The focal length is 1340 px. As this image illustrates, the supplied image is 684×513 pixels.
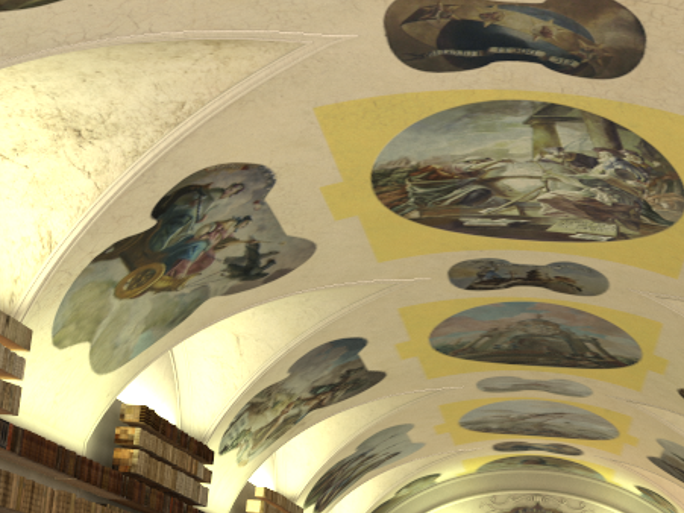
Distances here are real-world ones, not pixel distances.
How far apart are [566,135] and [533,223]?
3115 millimetres

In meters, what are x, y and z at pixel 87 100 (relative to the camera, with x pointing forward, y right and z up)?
(13.57, -2.42, 1.47)

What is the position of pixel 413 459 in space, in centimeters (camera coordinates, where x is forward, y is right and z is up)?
(3413, 180, -516)

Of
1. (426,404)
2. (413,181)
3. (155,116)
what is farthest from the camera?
(426,404)

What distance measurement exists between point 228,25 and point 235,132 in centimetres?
212

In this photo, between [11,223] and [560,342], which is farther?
[560,342]

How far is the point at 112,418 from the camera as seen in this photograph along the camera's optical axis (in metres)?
19.1

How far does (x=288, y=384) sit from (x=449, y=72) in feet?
34.7

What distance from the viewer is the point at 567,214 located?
56.6ft

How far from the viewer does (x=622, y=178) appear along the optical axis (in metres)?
15.7

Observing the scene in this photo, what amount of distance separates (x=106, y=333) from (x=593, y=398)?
1384 centimetres

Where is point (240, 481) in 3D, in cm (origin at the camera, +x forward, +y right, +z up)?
(2513, -189, -419)

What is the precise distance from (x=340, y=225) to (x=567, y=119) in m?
4.07

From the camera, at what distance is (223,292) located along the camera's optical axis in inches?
714

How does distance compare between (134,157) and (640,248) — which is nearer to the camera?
(134,157)

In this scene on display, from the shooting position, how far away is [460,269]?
19907 millimetres

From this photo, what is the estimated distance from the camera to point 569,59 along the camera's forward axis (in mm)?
13058

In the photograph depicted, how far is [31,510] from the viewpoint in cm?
1461

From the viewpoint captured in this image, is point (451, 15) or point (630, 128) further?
point (630, 128)

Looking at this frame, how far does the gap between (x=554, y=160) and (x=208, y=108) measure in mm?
4212

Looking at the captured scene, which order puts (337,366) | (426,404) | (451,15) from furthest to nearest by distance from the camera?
1. (426,404)
2. (337,366)
3. (451,15)

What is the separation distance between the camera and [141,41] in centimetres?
1218

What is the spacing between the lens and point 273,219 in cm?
1669
